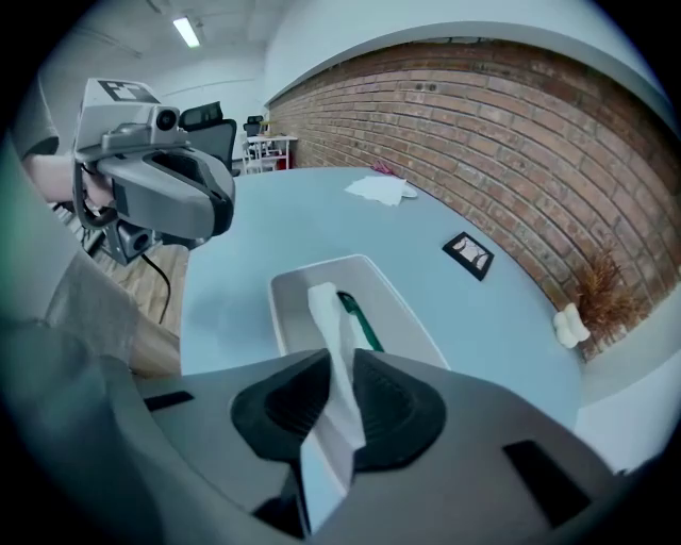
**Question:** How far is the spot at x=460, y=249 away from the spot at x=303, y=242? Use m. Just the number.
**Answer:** 0.359

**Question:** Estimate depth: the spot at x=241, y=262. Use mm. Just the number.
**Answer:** 249

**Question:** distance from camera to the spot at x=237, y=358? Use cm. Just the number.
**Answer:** 15.7

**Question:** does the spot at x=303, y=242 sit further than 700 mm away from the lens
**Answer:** no

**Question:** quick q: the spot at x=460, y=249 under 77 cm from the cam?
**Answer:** yes

